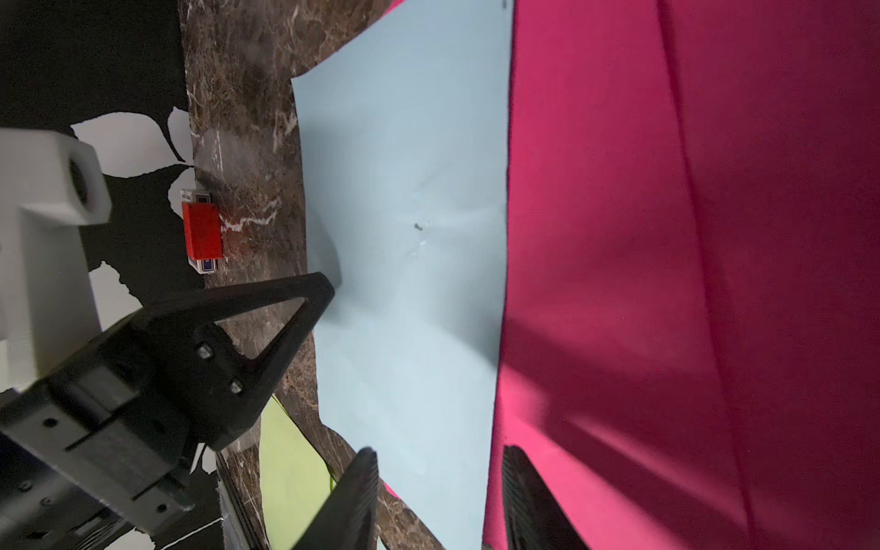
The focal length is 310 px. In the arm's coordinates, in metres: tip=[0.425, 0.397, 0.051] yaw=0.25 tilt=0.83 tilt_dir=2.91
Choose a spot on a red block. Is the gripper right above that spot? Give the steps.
Red block: pixel (200, 212)
Where the gripper would land: (492, 419)
Gap right in the picture ≈ -0.359 m
Gap up in the picture ≈ 0.092 m
Picture right, in the arm's axes = (cos(yaw), sin(yaw)) = (cos(0.25), sin(0.25)) = (0.969, 0.247)
Picture up, in the arm's axes = (-sin(yaw), cos(yaw)) = (-0.247, 0.969)
Move = gap right × picture right + gap up × picture up = -0.359 × (0.969, 0.247) + 0.092 × (-0.247, 0.969) = (-0.371, 0.000) m
Goal = tip + move = (0.425, 0.397) + (-0.371, 0.000) = (0.054, 0.397) m
Distance to move = √((-0.371)² + 0.000²) = 0.371 m
Lined up (within 0.02 m)? 0.371 ≥ 0.02, so no
